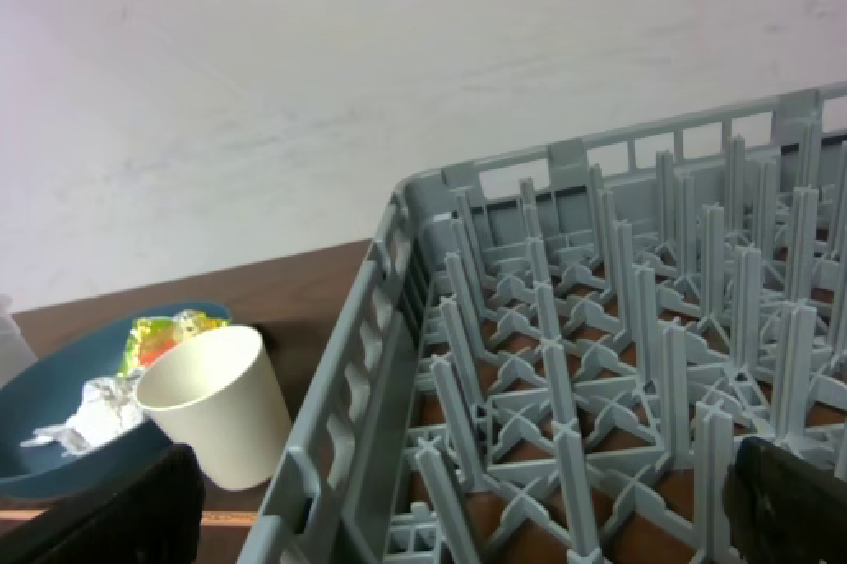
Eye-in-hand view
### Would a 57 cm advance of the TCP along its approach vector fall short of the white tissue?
Nope

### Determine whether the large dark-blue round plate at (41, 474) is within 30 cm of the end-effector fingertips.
Nope

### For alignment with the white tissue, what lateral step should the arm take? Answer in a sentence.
Laterally, the white tissue lies away from the gripper tips by 26.6 cm to the left.

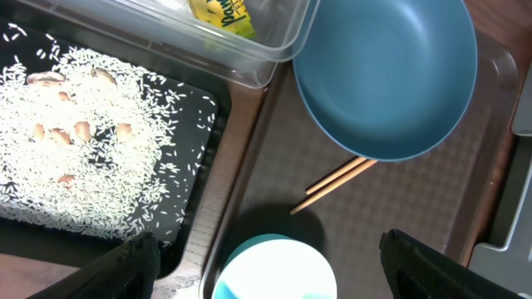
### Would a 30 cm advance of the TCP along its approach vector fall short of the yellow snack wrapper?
Nope

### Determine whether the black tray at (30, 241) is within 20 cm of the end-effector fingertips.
Nope

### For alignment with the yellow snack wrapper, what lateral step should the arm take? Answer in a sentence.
Laterally, the yellow snack wrapper lies away from the gripper tips by 3.8 cm to the left.

